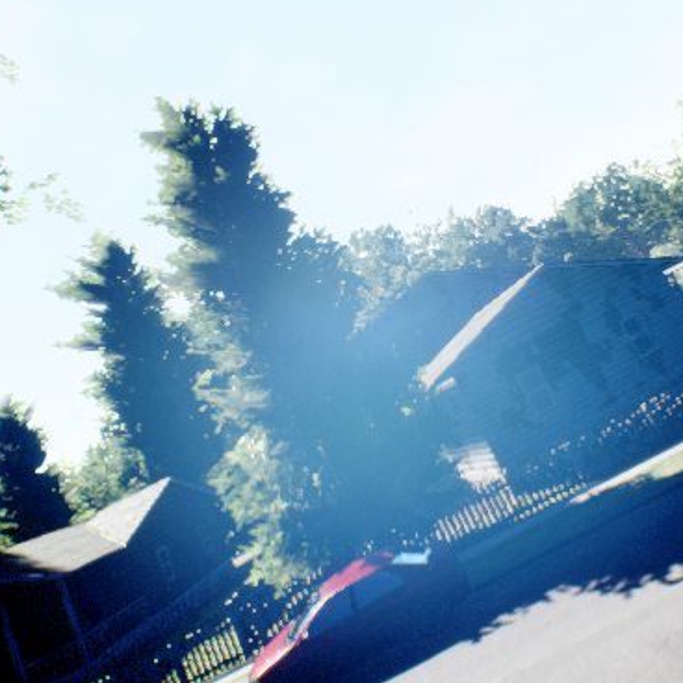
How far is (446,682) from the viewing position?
10.2 metres

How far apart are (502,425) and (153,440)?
28820 mm

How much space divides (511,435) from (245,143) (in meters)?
13.0

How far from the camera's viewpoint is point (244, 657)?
1838 centimetres

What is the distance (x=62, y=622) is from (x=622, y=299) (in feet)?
94.3

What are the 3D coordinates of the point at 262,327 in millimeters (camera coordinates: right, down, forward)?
(-2194, -481, 17393)

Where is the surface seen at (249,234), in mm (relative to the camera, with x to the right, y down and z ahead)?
(-2653, -3217, 17599)

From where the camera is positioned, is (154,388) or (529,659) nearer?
(529,659)

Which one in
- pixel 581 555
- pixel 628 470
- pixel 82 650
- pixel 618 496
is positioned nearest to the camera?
pixel 581 555

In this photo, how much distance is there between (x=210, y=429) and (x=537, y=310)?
27.4 metres

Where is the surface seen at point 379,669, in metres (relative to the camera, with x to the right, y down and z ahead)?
(0.81, 6.22, 12.23)

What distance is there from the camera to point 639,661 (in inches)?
306

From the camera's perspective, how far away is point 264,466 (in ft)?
54.5

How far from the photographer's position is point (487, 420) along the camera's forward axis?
20.4 m

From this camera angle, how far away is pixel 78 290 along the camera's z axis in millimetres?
43331

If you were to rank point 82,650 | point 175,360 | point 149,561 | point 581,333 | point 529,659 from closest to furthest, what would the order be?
point 529,659 → point 581,333 → point 82,650 → point 149,561 → point 175,360

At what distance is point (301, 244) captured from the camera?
1721 centimetres

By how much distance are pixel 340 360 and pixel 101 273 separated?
102 feet

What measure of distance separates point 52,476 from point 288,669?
3857 centimetres

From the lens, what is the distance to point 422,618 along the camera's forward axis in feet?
40.7

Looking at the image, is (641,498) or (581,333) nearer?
(641,498)

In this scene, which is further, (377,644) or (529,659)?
(377,644)

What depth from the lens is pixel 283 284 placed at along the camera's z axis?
1756 cm
